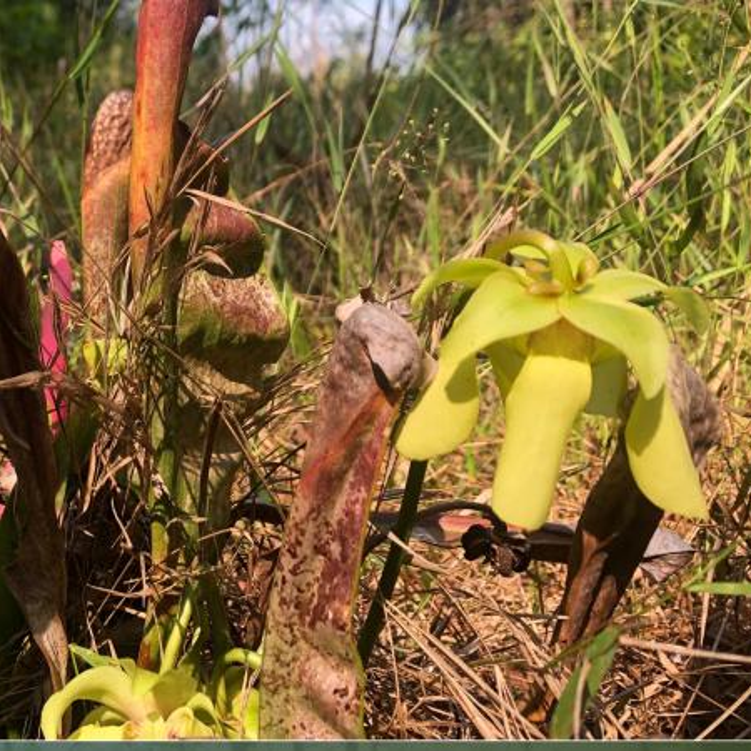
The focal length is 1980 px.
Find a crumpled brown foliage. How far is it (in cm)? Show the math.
Position in the image: (334, 534)
Edges: (294, 738), (378, 307)
Size in the image = √((378 − 294)² + (738 − 307)²) = 439 px
Real size ≈ 9.0 cm
Distance = focal length × real size ÷ size in the image = 1980 × 9.0 ÷ 439 = 40.6 cm
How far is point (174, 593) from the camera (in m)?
0.489
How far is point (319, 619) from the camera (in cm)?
41.1
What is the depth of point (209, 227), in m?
0.473
